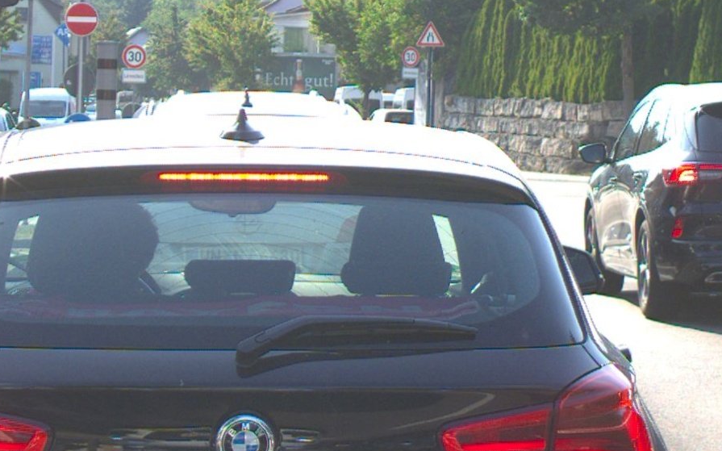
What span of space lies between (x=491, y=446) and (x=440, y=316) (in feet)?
1.55

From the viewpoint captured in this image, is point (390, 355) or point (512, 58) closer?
point (390, 355)

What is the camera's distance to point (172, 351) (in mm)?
4991

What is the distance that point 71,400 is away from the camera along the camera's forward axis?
5.00 m

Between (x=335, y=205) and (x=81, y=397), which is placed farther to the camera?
(x=335, y=205)

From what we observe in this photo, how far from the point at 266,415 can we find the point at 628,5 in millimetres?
57350

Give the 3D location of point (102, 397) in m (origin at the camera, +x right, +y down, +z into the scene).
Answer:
(-0.46, 0.30, 4.92)

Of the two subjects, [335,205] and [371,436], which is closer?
[371,436]

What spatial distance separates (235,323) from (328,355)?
48 cm

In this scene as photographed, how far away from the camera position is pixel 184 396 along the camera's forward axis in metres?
4.93

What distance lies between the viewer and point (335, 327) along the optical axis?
5.42 metres

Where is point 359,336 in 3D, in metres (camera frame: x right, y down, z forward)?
(0.00, 0.21, 5.33)

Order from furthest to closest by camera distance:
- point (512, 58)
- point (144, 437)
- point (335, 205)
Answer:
point (512, 58)
point (335, 205)
point (144, 437)

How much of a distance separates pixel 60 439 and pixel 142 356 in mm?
220

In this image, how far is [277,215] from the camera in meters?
5.28

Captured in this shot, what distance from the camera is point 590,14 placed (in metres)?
61.8

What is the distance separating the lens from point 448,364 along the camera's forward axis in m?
5.02

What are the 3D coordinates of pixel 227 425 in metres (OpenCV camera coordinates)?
(-0.24, 0.35, 4.88)

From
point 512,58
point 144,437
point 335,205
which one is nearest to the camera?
point 144,437

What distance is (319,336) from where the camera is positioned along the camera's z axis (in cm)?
533

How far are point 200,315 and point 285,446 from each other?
35cm

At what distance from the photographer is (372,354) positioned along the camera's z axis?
16.0 ft

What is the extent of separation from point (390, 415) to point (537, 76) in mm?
71348
